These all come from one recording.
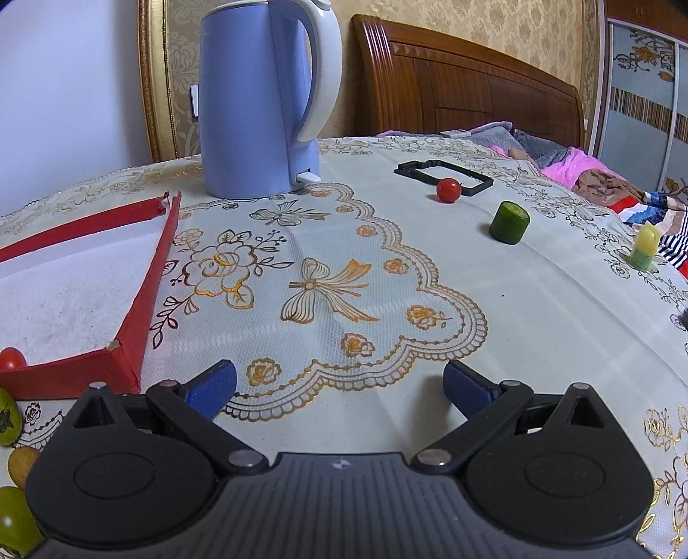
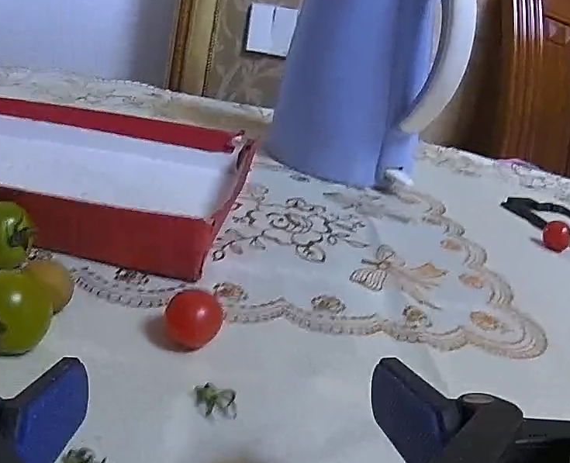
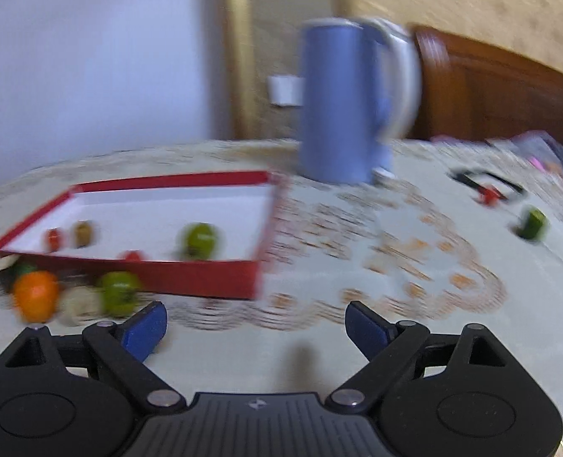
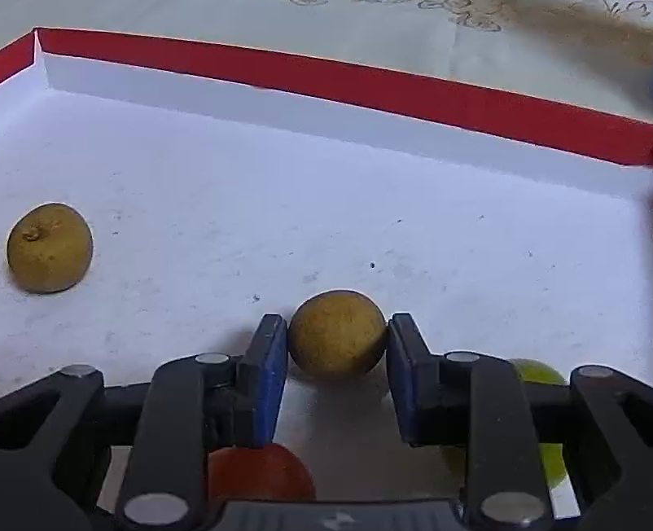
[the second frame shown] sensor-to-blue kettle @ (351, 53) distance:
492 mm
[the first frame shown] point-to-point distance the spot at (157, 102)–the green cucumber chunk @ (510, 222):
815 mm
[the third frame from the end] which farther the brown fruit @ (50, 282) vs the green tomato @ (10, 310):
the brown fruit
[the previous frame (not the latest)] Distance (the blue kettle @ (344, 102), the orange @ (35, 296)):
400 mm
